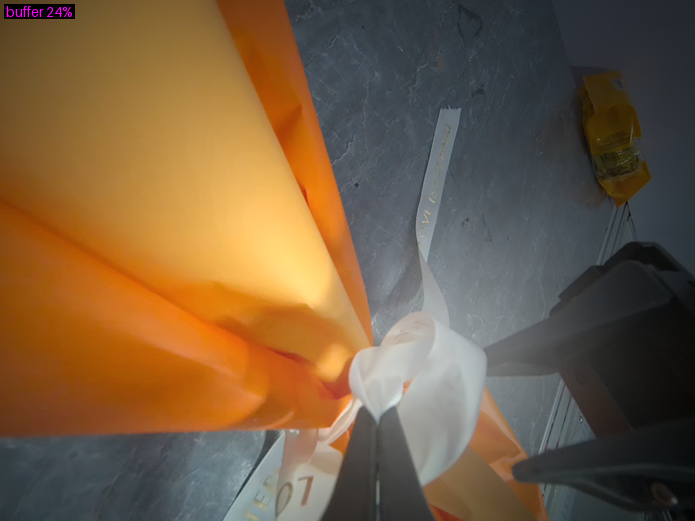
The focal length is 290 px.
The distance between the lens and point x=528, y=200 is 342 mm.
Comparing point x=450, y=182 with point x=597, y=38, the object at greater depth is point x=597, y=38.
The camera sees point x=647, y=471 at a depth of 79 mm.
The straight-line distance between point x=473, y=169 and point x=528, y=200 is 113 mm.
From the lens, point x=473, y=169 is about 283 mm away.
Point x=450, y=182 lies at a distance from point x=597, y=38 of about 457 mm.
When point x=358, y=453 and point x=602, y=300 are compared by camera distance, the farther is point x=602, y=300.
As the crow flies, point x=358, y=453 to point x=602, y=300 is 107 mm.
